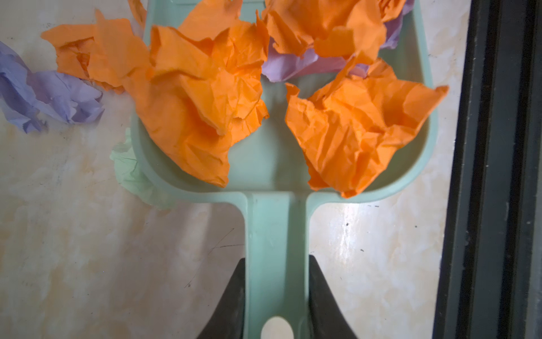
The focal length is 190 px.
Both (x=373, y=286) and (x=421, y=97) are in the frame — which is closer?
(x=421, y=97)

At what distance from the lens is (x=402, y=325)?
144 mm

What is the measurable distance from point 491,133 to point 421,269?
11.7cm

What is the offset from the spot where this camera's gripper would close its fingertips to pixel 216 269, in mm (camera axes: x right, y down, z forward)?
(-43, 27, 53)

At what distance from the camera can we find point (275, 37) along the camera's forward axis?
0.100 metres

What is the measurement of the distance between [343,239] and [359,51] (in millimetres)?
123

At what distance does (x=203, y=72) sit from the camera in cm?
7.4

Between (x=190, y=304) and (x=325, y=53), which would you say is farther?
(x=190, y=304)

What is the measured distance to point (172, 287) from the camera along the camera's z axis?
14.7 centimetres

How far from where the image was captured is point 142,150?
86mm

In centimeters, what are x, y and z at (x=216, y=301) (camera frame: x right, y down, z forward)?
(-4.4, 10.0, 14.6)

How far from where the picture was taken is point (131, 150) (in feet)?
0.508

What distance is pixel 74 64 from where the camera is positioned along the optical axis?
0.486ft

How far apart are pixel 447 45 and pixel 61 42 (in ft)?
1.005

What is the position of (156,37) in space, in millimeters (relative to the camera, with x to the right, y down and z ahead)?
(-44, -44, 71)

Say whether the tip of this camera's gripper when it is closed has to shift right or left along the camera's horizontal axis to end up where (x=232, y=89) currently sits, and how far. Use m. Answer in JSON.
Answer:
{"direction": "left", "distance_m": 0.018}

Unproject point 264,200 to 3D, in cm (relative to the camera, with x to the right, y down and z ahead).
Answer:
(-0.4, 1.5, 8.3)

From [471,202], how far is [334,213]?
110 mm

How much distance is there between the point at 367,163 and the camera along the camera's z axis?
7.0 cm

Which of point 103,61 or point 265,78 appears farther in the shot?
point 103,61

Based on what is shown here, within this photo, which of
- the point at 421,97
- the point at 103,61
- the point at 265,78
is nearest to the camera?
the point at 421,97

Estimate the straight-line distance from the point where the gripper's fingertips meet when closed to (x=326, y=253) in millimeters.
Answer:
70

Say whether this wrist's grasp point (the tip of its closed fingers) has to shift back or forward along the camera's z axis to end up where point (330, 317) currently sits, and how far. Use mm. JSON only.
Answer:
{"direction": "back", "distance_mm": 31}

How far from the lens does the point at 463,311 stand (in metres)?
0.145

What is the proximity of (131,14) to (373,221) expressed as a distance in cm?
26.2

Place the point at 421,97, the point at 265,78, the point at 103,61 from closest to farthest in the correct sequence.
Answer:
the point at 421,97
the point at 265,78
the point at 103,61

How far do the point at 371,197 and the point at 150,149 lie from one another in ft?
0.330
